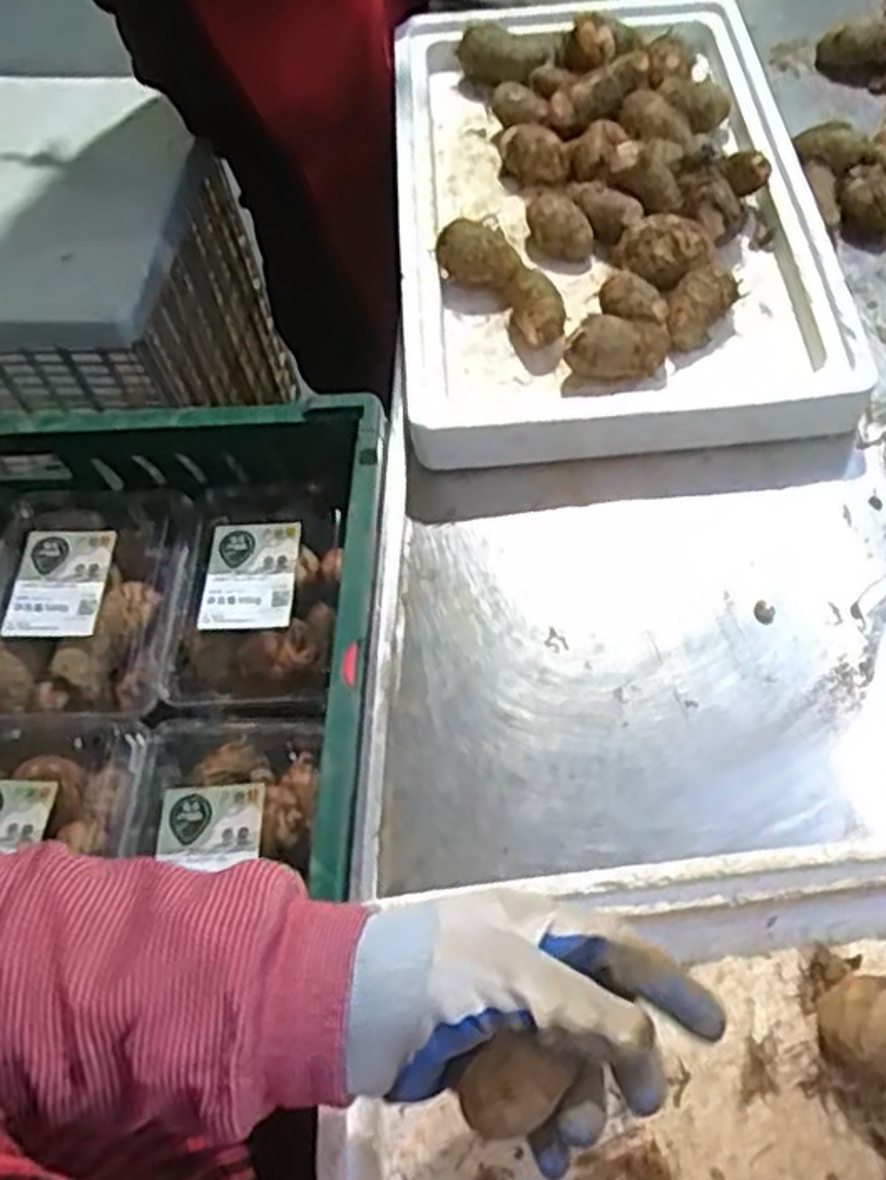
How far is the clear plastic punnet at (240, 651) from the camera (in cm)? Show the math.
Edge pixels: (255, 486), (255, 711)
Physical span ≈ 15.3 cm
Apparent span = 711 - 486 = 225 px
Focal length ≈ 970 px
Depth = focal length × physical span / apparent span = 970 × 15.3 / 225 = 66.0 cm
